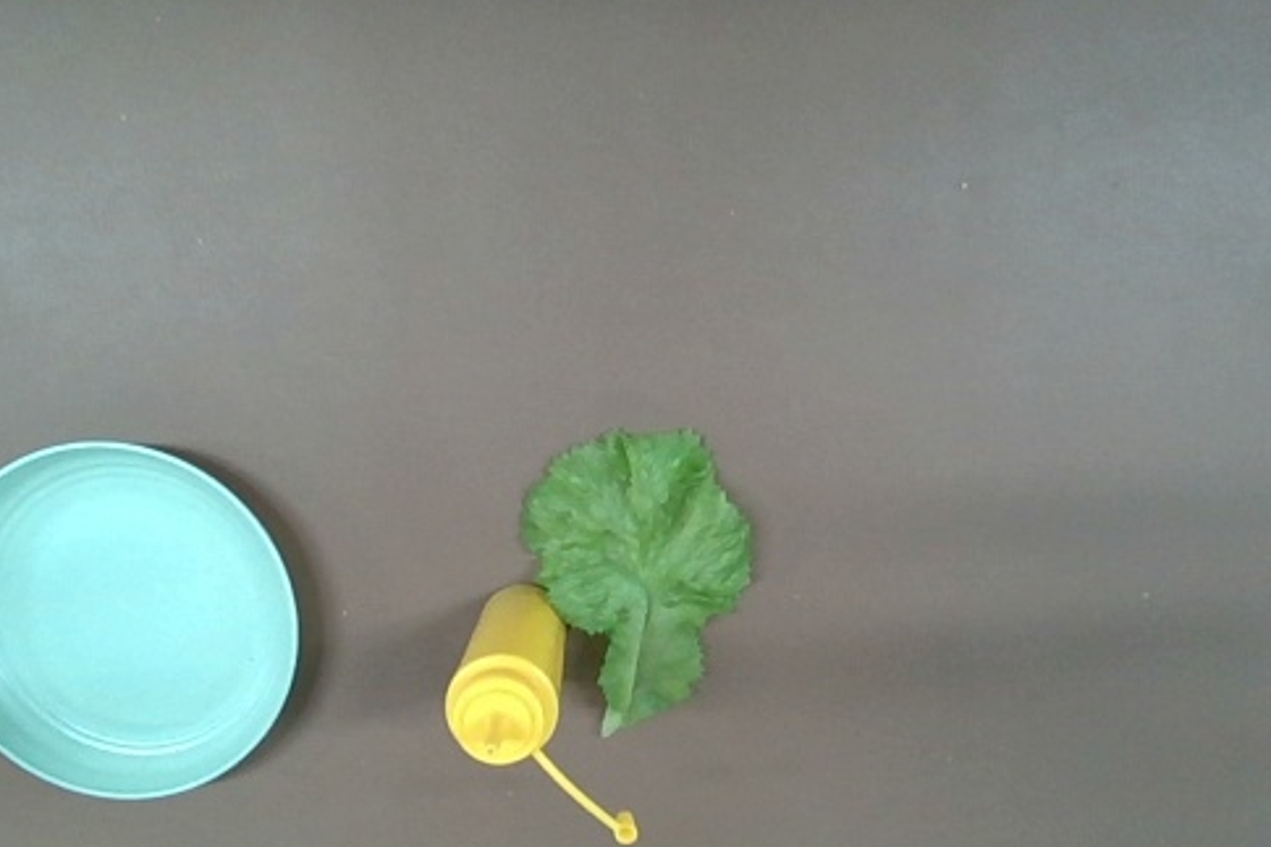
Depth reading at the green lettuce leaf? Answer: Roughly 21.2 inches
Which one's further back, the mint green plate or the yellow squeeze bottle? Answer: The mint green plate
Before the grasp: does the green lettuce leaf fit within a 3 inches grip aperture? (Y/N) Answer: N
